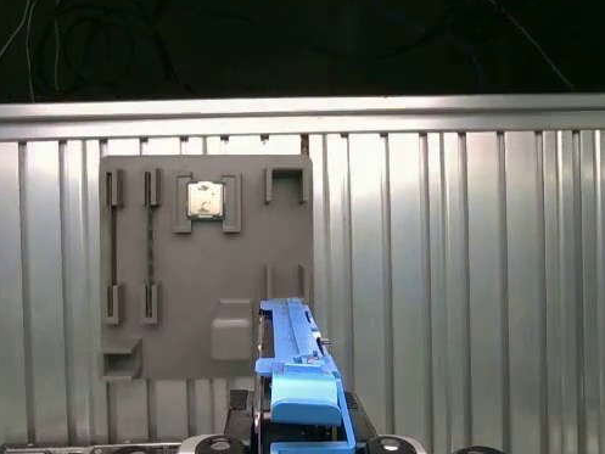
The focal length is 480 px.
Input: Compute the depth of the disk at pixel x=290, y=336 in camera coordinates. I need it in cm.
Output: 17.4
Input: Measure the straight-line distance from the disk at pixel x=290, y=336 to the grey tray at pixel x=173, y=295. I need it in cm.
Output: 31.4
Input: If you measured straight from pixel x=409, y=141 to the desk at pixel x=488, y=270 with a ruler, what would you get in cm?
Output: 15.4
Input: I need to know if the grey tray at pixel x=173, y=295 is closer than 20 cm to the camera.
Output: no
